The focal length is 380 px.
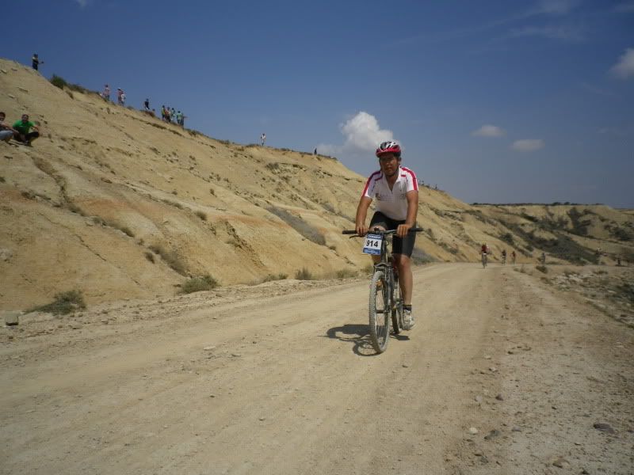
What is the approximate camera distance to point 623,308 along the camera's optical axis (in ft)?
34.0

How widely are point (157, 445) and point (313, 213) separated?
75.0ft

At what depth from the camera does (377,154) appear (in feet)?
16.7

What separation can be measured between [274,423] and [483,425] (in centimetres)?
156

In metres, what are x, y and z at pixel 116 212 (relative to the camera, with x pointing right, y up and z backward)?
(-6.17, 0.77, -11.79)

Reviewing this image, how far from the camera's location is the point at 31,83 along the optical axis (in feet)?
70.0

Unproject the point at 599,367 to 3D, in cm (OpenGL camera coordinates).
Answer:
(285, -132, -386)

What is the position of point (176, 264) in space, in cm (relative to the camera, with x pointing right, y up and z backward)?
(-415, -81, -1128)

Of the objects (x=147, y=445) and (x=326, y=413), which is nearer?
(x=147, y=445)

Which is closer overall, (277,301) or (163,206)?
(277,301)

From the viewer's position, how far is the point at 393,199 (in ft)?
17.3

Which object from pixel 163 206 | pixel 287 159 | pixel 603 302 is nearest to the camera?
pixel 603 302

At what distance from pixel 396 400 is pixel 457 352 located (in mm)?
1626

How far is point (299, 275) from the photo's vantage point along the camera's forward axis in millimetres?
14641

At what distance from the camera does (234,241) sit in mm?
15164

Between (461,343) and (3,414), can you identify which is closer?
(3,414)

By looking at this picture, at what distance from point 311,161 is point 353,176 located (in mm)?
7685

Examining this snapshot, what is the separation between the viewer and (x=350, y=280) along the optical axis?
13.9 m

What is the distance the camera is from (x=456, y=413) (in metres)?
3.03

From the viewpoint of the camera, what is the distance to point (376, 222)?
5.43m

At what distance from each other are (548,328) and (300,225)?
16.5 m

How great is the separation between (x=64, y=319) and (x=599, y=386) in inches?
300

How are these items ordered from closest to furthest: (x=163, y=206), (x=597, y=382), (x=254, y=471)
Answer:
(x=254, y=471), (x=597, y=382), (x=163, y=206)
